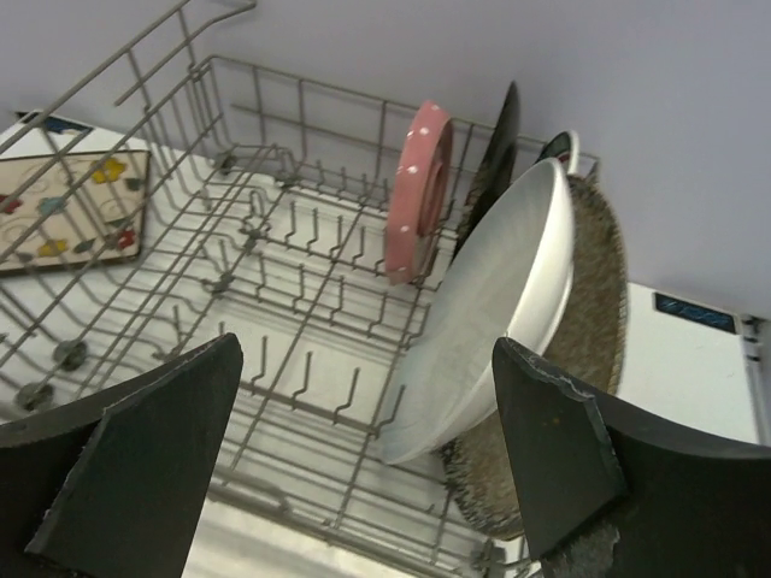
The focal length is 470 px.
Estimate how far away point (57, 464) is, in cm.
6.6
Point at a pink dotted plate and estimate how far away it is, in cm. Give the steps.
Pixel: (424, 163)
Opposite edges: (400, 284), (436, 105)
Span in pixels = sqrt((436 - 400)^2 + (284 - 105)^2) = 183 px
Physical span: about 17.8 cm
Distance = focal length * physical span / span in pixels = 470 * 17.8 / 183 = 45.7 cm
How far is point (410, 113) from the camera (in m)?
0.570
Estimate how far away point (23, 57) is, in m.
0.673
